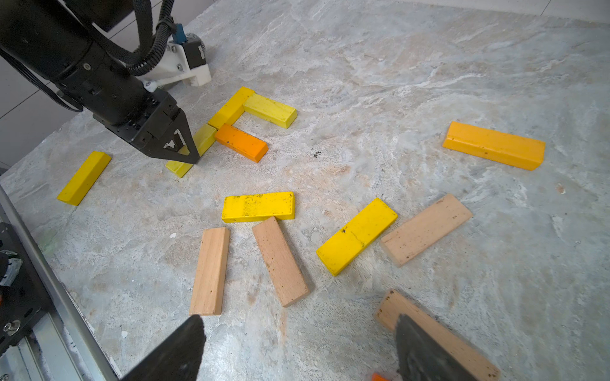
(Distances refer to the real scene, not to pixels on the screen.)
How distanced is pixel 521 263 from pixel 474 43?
33.7cm

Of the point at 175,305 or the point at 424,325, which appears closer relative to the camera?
the point at 424,325

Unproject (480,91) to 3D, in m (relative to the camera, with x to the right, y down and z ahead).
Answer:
(0.262, -0.145, 0.302)

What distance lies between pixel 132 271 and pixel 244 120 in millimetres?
258

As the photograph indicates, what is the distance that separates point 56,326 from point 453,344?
42.6 cm

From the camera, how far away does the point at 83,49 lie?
19.2cm

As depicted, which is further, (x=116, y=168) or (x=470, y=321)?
(x=116, y=168)

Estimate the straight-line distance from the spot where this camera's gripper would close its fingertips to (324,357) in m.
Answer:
0.133

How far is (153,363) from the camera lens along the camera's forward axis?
0.222 feet

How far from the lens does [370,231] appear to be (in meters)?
0.224

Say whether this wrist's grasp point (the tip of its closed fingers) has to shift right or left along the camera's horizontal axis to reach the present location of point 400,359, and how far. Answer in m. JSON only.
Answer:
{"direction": "right", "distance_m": 0.043}

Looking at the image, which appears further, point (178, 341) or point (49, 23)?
point (49, 23)

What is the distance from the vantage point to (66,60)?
186 millimetres

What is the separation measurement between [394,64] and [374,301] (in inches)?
13.89

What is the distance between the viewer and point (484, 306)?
0.192 meters

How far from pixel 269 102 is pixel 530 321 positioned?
383 mm

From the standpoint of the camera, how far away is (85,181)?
0.347 m

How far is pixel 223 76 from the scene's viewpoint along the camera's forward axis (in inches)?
17.11

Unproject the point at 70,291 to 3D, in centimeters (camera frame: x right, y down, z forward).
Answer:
(-28.9, 10.7, 27.4)

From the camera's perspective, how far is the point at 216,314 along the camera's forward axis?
221 mm

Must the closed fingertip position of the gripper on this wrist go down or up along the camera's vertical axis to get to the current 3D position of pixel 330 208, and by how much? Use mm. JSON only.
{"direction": "up", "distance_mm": 42}

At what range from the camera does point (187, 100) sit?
1.376ft

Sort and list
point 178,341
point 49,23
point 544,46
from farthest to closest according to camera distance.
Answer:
point 544,46, point 49,23, point 178,341

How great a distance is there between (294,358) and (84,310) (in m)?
0.264

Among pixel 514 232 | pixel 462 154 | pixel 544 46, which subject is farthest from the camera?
pixel 544 46

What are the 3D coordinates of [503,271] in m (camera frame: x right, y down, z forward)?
(0.197, 0.061, 0.202)

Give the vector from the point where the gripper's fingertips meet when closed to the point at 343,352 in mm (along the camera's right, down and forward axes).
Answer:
(43, 78, 100)
